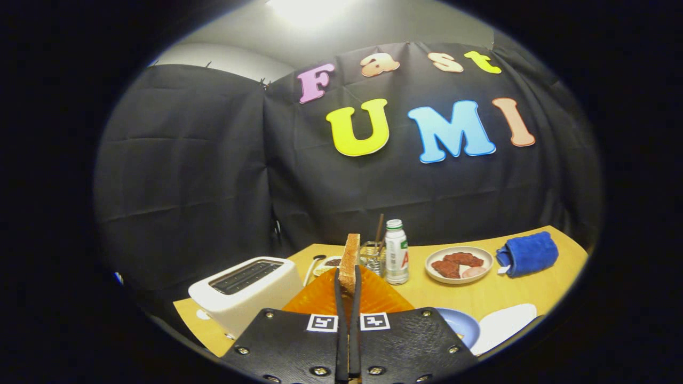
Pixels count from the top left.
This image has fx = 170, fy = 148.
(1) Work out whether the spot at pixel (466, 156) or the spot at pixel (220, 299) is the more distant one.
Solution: the spot at pixel (466, 156)
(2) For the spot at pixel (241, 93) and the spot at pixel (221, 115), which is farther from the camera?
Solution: the spot at pixel (241, 93)
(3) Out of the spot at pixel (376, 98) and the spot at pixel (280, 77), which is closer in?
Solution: the spot at pixel (376, 98)
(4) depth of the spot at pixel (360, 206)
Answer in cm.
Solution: about 81.5 cm
